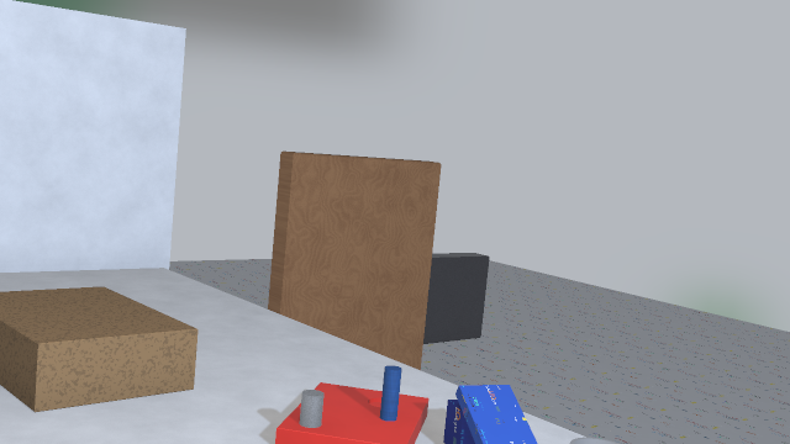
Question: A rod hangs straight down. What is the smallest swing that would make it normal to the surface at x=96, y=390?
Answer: Roughly 90 degrees.

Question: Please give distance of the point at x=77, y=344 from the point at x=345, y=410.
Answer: Roughly 0.296 m.

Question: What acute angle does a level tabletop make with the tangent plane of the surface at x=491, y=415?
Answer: Roughly 28 degrees.

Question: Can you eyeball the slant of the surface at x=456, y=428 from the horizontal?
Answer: Roughly 89 degrees.

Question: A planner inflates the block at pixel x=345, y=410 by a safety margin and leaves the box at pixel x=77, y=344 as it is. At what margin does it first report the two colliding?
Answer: Roughly 0.146 m.

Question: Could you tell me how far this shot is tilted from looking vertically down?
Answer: Roughly 84 degrees.

